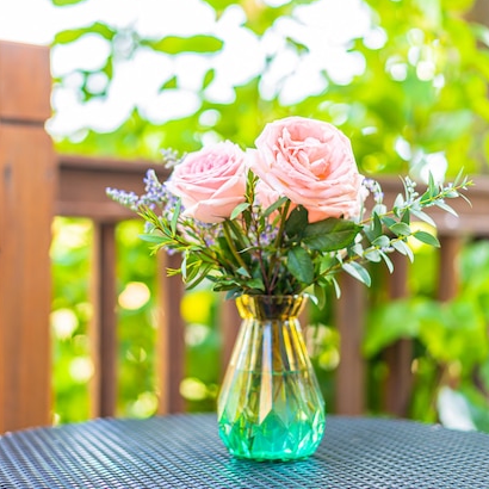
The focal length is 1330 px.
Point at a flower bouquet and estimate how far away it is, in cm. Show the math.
Position in the image: (279, 260)
Edge pixels: (258, 457), (293, 117)
Apparent size = sqrt((293 - 258)**2 + (457 - 117)**2) = 342 px
Real size ~ 28.7 cm
Distance from the camera = focal length * real size / apparent size = 1330 * 28.7 / 342 = 111.6 cm
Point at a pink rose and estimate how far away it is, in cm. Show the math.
Position in the image: (309, 166)
Edge pixels: (262, 130), (359, 206)
Apparent size = sqrt((359 - 262)**2 + (206 - 130)**2) = 123 px
Real size ~ 9.9 cm
Distance from the camera = focal length * real size / apparent size = 1330 * 9.9 / 123 = 107.0 cm
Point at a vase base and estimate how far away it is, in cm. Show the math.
Position in the image: (272, 437)
Edge pixels: (221, 438), (323, 434)
Apparent size = sqrt((323 - 221)**2 + (438 - 434)**2) = 102 px
Real size ~ 8.8 cm
Distance from the camera = focal length * real size / apparent size = 1330 * 8.8 / 102 = 114.7 cm
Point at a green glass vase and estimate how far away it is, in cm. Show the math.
Position in the image: (271, 384)
Edge pixels: (268, 296), (272, 459)
Apparent size = sqrt((272 - 268)**2 + (459 - 296)**2) = 163 px
Real size ~ 14.0 cm
Distance from the camera = focal length * real size / apparent size = 1330 * 14.0 / 163 = 114.2 cm
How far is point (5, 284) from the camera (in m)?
1.382
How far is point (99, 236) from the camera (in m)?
1.535
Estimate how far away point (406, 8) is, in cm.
181.9
